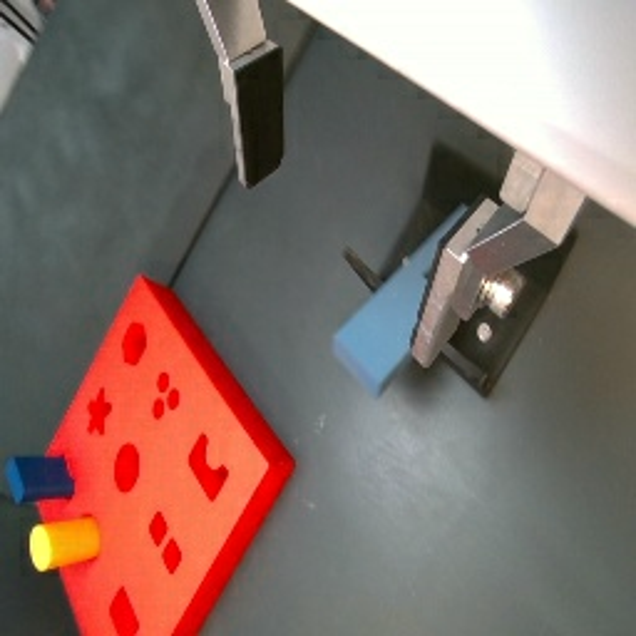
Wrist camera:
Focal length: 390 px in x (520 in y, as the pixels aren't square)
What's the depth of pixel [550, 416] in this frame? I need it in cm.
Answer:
28.4
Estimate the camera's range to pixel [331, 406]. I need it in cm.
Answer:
35.9
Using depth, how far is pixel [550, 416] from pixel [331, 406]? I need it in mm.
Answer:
174
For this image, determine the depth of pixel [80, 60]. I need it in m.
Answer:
0.396
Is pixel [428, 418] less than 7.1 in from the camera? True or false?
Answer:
false
